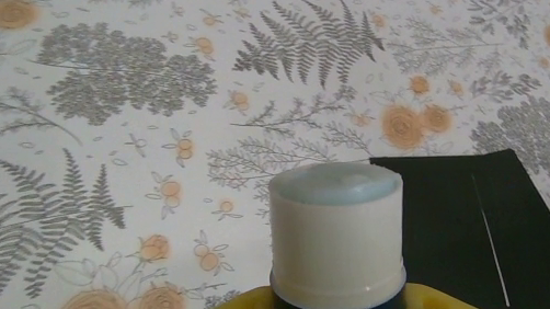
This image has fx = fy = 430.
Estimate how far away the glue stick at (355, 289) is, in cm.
8.0
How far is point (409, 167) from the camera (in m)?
0.392
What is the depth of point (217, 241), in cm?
31.4
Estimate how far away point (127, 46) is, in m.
0.346
